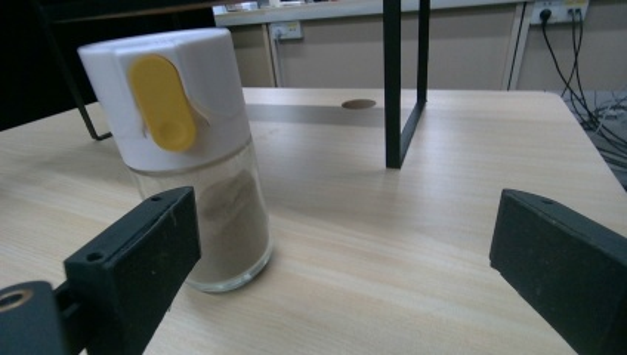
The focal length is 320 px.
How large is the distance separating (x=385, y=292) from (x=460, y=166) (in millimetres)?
181

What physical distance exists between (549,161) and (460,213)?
13.6cm

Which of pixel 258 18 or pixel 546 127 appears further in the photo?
pixel 258 18

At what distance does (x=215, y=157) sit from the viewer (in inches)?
6.68

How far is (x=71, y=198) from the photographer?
33.9 centimetres

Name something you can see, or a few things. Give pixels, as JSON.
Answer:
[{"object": "jar", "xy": [188, 148]}]

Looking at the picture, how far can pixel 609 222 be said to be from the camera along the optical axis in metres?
0.237

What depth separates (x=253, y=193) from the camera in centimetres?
19.7

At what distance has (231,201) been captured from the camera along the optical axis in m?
0.182

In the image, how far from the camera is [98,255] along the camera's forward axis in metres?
0.061

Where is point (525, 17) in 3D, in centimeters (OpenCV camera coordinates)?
(80.2, -60.6, 120.5)

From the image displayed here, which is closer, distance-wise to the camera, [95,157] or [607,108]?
[95,157]

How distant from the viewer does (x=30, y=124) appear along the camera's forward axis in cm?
61.9

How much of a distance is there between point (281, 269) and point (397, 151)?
0.564 ft

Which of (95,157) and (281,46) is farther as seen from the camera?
(281,46)

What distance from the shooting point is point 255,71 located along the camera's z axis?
5.994ft

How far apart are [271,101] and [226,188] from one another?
449mm

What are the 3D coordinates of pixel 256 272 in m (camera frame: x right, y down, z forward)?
(-0.038, 0.064, 0.215)
